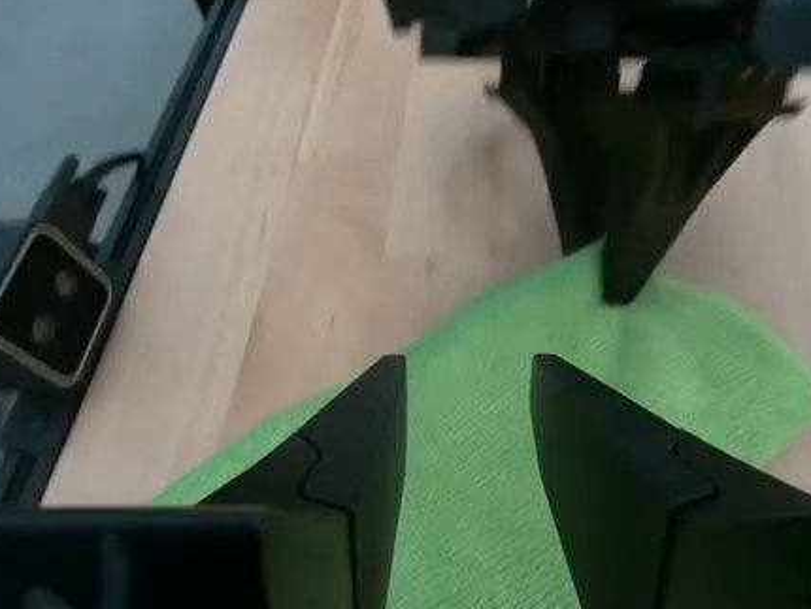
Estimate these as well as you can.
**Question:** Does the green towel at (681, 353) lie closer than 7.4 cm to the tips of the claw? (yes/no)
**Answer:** no

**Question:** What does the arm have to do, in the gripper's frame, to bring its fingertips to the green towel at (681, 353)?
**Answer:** 7.3 cm to the right / 3.9 cm down / 8.1 cm forward

